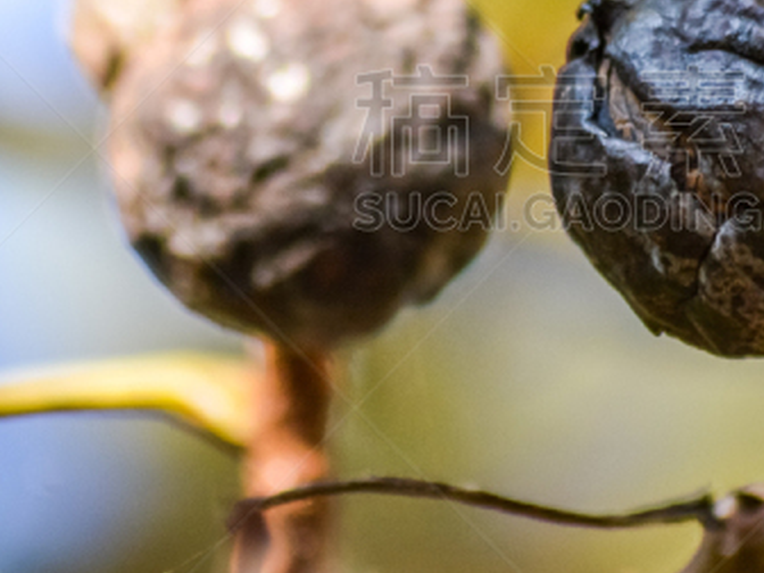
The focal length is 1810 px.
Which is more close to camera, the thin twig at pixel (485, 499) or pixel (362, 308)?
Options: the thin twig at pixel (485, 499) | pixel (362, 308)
the thin twig at pixel (485, 499)
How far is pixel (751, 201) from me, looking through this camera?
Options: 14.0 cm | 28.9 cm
14.0 cm
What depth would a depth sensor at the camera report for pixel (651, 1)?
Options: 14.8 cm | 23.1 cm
14.8 cm
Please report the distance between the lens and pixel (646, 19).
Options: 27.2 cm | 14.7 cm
14.7 cm
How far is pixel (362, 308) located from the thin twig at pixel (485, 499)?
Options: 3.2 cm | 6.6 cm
3.2 cm
